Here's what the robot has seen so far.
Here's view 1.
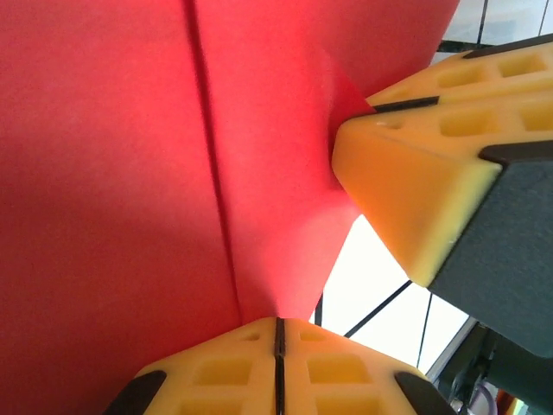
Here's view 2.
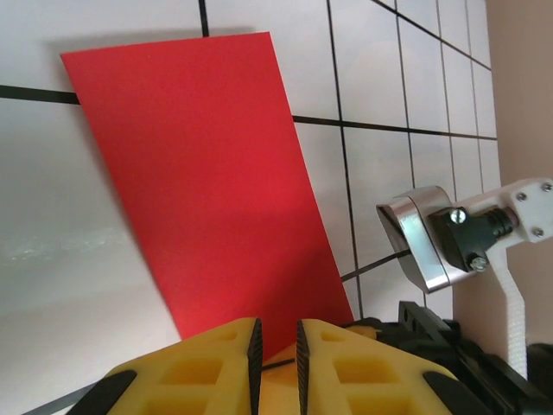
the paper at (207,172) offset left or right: Left 1.2 inches
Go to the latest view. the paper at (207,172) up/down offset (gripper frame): Up 0.8 inches
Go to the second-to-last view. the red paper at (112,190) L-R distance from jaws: Left 1.1 inches
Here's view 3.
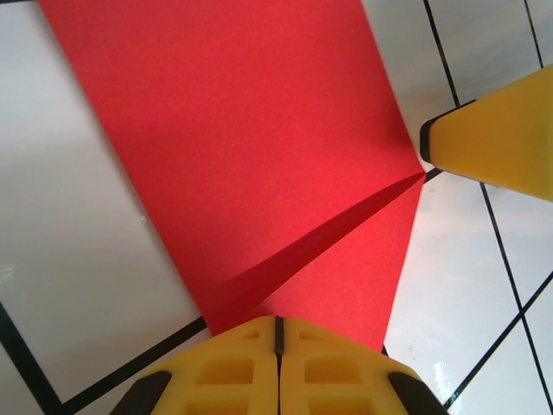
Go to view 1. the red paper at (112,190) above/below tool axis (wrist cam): Up 2.0 inches
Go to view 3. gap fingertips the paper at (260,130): 2.6 inches
